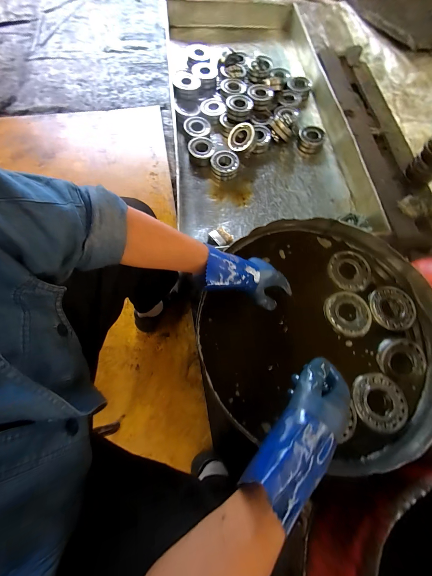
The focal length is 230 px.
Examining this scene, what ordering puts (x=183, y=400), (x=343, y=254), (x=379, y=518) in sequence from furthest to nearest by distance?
(x=183, y=400) > (x=343, y=254) > (x=379, y=518)

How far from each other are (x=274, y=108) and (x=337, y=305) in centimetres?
104.8

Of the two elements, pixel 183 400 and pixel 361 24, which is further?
pixel 361 24

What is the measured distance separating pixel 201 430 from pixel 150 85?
1.89 meters

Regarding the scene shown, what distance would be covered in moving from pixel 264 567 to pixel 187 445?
59.7 centimetres

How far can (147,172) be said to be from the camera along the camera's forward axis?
114.3cm

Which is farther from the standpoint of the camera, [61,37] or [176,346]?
[61,37]

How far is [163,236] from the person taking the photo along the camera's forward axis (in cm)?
36.9

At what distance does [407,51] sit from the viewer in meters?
1.56

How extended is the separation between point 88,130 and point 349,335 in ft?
5.24

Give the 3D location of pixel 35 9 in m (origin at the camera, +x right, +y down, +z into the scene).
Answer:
(-1.275, -1.964, 1.599)

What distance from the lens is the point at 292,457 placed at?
239 millimetres

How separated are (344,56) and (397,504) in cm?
205.8

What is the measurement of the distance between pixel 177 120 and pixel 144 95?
51.8 centimetres

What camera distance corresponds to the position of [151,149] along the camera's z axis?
4.020ft

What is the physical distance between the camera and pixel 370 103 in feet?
4.07

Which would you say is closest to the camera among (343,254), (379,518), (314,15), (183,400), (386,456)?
(379,518)

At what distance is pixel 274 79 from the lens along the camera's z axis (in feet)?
3.57

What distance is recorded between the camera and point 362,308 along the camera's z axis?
59.6cm

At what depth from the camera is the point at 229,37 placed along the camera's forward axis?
1411 millimetres

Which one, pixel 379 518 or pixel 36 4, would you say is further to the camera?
pixel 36 4

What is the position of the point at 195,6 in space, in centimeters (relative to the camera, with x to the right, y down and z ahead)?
(-11.7, -163.9, 131.9)

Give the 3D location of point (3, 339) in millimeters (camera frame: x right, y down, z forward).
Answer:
(-210, 51, 223)
